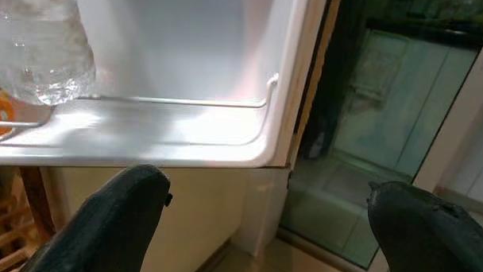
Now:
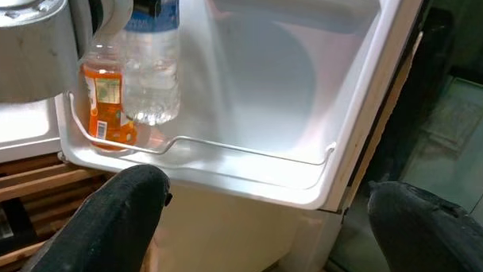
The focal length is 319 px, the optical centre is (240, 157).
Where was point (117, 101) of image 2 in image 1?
out of view
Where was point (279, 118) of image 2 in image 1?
[203, 60]
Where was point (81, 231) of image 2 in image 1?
on the gripper
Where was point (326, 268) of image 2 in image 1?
[278, 236]
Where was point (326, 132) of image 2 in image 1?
[263, 68]
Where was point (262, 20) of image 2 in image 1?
out of view
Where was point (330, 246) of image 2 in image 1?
[279, 212]
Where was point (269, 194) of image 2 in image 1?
[205, 154]
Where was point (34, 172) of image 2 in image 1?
out of view
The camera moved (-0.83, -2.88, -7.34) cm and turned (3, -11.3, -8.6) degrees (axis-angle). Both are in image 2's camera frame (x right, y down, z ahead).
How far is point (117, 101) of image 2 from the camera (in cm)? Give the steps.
Same point in image 1: out of view, so can't triangulate
Depth ≈ 33.2 cm
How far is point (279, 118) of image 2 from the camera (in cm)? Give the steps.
Same point in image 1: (203, 60)
Lens distortion: small
Without the rotation = (203, 60) rotated by (-3, 11.3, 8.6) degrees = (279, 78)
Parallax in y = 78 - 118 = -40 px
Pixels from centre = 78 - 157 = -79 px
Depth = (focal length · move down - pixels from centre · move ahead) / parallax = (319 · (-2.88) - (-79) · (-7.34)) / (-40) = (-918.72 - 579.86) / (-40) = -1498.58 / (-40) = 37.5 cm
